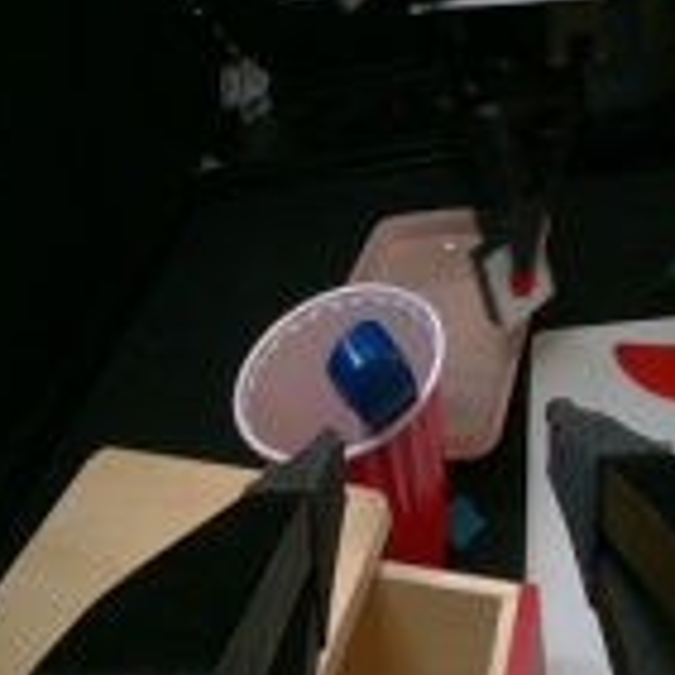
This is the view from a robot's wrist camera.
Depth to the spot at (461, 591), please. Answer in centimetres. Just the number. 24.2
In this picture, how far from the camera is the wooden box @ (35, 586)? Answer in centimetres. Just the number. 28.8
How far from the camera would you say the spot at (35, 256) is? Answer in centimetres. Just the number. 55.1
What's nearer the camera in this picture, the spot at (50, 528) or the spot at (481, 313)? spot at (50, 528)
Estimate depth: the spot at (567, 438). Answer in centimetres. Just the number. 13.3
